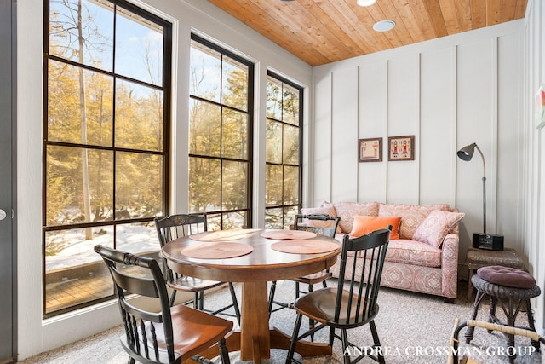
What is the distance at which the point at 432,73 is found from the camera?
4.06 m

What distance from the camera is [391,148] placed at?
4.32m

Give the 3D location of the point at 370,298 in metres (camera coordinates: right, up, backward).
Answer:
(0.54, -0.64, -1.74)

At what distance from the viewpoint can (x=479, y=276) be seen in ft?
7.77

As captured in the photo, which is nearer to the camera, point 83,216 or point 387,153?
point 83,216

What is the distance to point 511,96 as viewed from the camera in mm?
3605

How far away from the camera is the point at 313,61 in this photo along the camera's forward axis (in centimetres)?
480

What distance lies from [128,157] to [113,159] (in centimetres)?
12

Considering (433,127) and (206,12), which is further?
(433,127)

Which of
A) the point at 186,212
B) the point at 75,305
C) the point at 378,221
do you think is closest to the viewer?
the point at 75,305

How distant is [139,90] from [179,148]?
59cm

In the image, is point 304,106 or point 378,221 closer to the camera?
point 378,221

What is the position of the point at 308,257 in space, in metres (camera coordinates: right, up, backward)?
(0.19, -0.39, -1.64)

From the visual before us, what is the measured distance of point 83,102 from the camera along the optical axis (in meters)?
2.35

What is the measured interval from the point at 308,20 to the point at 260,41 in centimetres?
67

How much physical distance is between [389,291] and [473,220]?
1390 mm

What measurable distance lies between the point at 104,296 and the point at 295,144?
10.5ft

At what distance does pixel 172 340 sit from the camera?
4.19 feet

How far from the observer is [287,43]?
13.6 ft

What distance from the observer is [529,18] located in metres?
3.16

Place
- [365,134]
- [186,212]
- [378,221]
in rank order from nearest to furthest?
[186,212], [378,221], [365,134]

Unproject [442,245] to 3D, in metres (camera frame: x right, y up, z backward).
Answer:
(1.70, -0.63, -3.19)

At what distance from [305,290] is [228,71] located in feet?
8.33
